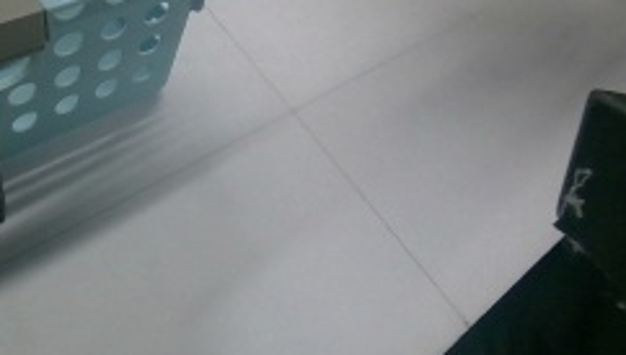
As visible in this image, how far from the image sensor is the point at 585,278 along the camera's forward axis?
0.259 m

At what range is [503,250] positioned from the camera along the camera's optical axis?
0.239 metres

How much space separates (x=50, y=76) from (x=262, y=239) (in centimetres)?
9.0

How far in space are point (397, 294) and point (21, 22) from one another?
154mm

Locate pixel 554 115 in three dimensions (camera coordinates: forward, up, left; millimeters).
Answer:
(292, 31, -118)

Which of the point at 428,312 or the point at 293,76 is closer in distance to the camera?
the point at 428,312

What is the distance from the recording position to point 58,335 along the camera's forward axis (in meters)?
0.159

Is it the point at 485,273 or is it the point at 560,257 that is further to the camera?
the point at 560,257

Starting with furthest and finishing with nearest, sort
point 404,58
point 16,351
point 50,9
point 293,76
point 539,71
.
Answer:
point 539,71
point 404,58
point 293,76
point 16,351
point 50,9

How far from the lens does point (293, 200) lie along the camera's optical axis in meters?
0.213

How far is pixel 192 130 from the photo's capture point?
0.692 ft

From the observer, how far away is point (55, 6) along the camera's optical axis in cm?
11.8

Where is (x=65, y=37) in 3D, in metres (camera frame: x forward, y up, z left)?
(0.143, 0.038, 0.067)

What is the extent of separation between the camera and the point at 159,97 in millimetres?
213

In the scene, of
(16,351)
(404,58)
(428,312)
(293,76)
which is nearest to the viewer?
(16,351)

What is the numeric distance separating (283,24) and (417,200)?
10.0 centimetres

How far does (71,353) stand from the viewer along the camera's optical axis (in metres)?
0.158

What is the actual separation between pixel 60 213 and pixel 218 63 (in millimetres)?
92

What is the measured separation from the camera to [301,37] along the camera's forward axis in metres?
0.256

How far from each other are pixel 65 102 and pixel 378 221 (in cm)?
12.3

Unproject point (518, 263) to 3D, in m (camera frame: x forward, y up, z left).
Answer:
(0.238, -0.034, -0.082)

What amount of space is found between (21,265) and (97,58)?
0.068 metres
